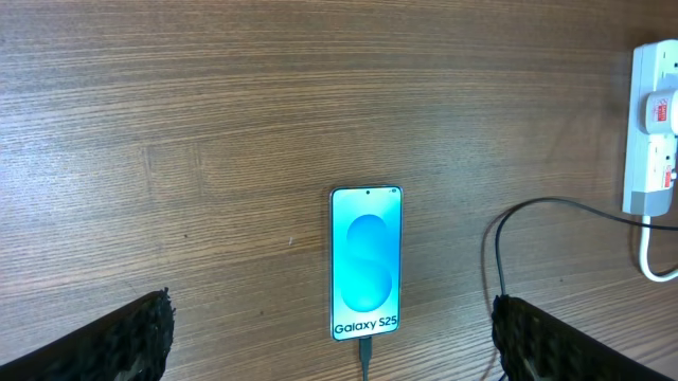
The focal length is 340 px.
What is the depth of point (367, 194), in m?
0.310
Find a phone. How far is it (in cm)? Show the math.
Position in the image: (366, 206)
Edges: (366, 187), (366, 336)
Apparent size = 336 - 187 = 149 px
Physical size ≈ 14.3 cm
Distance = focal length × physical size / apparent size = 340 × 14.3 / 149 = 32.6 cm
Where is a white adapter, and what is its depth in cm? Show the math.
Position in the image: (653, 107)
Edges: (646, 223), (659, 43)
Apparent size = √((659 - 646)² + (223 - 43)²) = 180 px
Physical size ≈ 22.2 cm
Distance = focal length × physical size / apparent size = 340 × 22.2 / 180 = 41.9 cm
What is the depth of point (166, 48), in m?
0.256
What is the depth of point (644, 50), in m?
0.393
